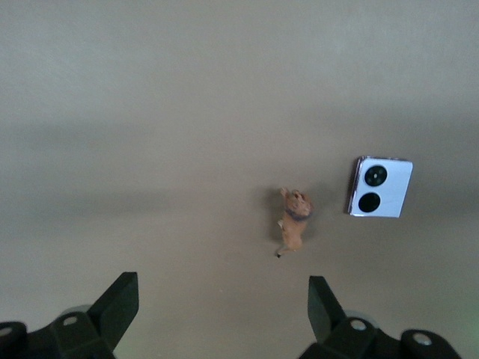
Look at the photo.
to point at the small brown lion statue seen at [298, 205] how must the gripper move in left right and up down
Just 7.7 cm right and 1.9 cm up.

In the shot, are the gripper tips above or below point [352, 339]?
In the shot, the gripper tips are above point [352, 339].

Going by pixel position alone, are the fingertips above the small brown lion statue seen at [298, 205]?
No.

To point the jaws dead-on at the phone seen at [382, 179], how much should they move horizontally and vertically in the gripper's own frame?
Shift it 20.5 cm right and 4.6 cm up.

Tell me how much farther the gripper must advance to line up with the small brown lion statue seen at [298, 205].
18.5 cm or so.

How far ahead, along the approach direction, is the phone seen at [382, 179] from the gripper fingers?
24.3 cm ahead.

